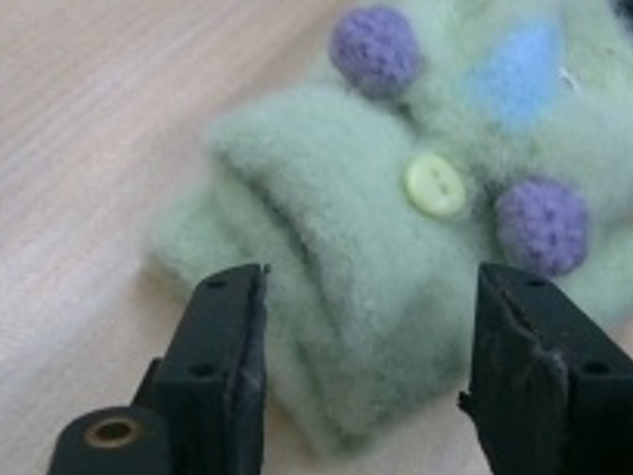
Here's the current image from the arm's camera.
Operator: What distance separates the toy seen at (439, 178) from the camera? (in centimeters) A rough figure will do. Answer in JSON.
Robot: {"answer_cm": 12}
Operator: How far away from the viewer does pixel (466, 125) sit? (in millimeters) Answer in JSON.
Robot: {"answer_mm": 121}
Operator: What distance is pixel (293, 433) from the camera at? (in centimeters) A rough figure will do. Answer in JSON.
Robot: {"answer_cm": 13}
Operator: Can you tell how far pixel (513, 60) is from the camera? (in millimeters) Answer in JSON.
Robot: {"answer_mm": 123}
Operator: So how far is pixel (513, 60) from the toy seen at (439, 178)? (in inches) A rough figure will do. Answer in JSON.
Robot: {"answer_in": 1}
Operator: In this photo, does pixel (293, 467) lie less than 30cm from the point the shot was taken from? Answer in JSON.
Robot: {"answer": true}
